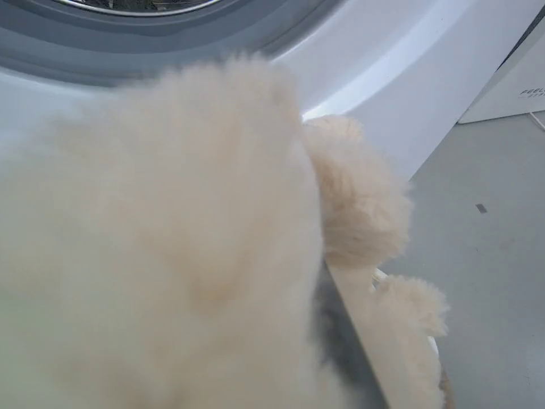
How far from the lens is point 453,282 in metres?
0.469

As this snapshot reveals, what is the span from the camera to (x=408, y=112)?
0.284 m

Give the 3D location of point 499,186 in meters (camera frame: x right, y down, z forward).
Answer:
(0.504, -0.039, 0.581)

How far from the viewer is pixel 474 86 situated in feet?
0.894

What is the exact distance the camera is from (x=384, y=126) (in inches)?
11.53

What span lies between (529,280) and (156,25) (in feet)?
2.244

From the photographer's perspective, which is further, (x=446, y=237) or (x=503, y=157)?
(x=503, y=157)

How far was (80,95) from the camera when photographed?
208 millimetres

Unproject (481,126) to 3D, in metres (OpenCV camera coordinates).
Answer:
(0.532, -0.198, 0.668)

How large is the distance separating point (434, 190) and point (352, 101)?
41.4 cm

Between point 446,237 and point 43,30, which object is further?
point 446,237

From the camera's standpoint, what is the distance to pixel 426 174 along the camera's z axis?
0.586 metres

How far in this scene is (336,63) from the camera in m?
0.237

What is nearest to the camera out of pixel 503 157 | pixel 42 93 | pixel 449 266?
pixel 42 93

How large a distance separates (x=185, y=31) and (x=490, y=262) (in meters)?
0.599

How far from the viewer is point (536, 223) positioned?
53.7 centimetres

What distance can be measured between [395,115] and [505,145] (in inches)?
22.75
